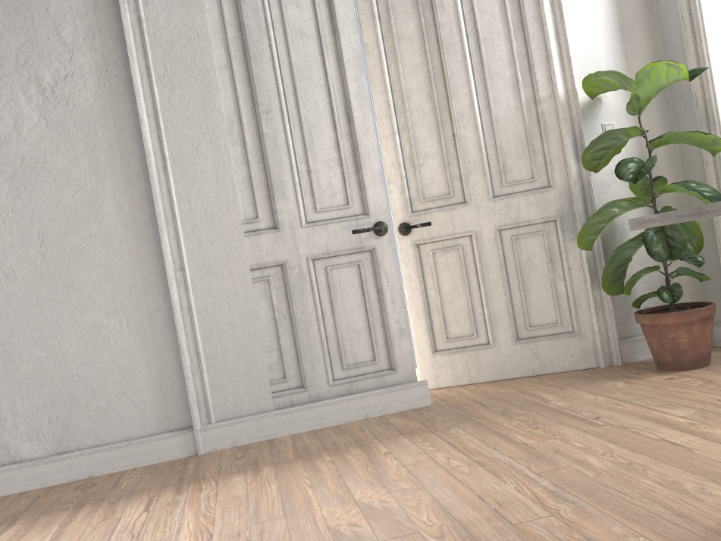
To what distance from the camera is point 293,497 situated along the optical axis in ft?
7.97

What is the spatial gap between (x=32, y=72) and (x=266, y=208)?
1.31 metres

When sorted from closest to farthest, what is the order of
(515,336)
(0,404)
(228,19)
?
(0,404) → (228,19) → (515,336)

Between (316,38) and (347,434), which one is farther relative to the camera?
(316,38)

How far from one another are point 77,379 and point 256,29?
2008mm

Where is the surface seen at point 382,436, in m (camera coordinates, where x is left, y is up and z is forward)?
(-0.10, -0.77, 3.11)

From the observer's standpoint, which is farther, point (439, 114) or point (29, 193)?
point (439, 114)

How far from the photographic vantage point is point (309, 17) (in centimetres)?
364

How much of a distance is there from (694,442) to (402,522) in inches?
42.0

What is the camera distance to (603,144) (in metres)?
3.67

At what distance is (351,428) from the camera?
3.38 m

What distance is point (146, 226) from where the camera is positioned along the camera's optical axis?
11.2ft

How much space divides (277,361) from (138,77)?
5.26ft

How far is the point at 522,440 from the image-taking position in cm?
265

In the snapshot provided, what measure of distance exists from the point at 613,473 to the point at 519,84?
2.49m

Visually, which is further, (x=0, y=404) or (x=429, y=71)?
(x=429, y=71)

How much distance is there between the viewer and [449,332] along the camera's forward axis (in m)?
4.04

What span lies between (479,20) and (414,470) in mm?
2696

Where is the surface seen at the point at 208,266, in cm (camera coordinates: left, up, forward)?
(78, 2, 346)

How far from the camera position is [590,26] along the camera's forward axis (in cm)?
390

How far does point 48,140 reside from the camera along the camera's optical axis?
3342 millimetres

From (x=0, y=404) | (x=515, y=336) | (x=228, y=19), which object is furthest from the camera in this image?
(x=515, y=336)

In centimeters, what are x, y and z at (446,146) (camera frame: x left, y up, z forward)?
(-51, 74, 401)
